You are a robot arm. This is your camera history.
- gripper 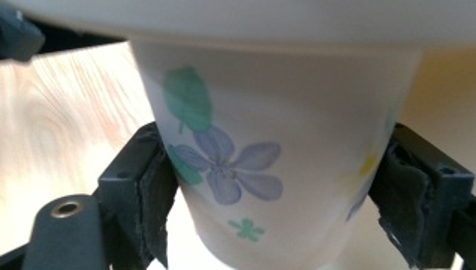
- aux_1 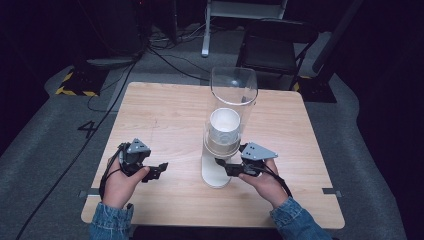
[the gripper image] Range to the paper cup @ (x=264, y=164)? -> roughly 5.9 cm
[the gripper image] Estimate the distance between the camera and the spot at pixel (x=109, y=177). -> roughly 6.7 cm
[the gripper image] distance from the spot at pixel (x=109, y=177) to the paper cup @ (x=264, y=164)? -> roughly 3.2 cm
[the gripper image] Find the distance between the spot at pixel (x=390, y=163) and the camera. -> roughly 7.9 cm
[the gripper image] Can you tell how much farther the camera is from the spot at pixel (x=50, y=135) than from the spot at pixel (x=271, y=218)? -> roughly 21.6 cm
